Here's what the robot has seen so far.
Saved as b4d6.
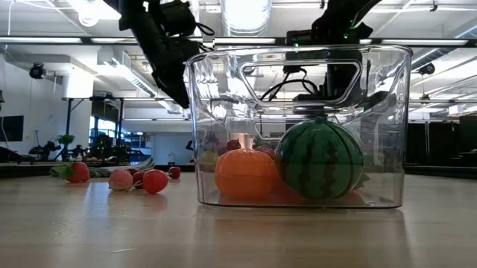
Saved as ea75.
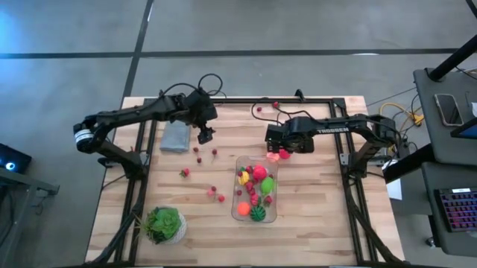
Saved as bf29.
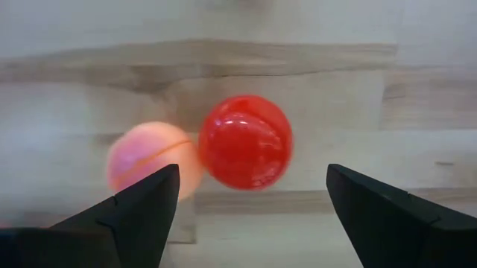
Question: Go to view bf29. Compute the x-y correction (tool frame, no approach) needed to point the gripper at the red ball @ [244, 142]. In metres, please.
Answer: 0.007 meters to the left, then 0.008 meters up

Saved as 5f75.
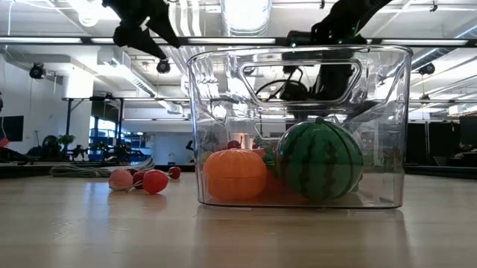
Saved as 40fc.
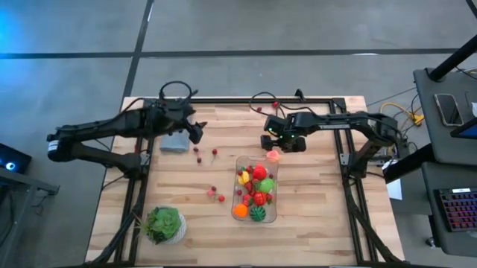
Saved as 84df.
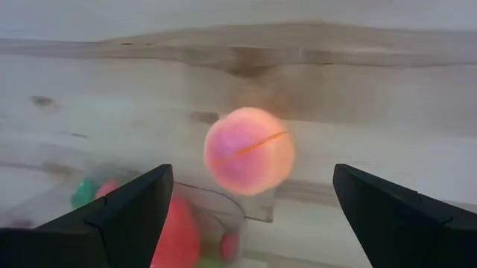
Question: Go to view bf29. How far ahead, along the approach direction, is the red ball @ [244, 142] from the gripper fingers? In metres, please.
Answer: 0.019 meters

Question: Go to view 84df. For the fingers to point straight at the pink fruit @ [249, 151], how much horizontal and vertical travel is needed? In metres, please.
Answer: 0.004 meters to the left, then 0.002 meters up

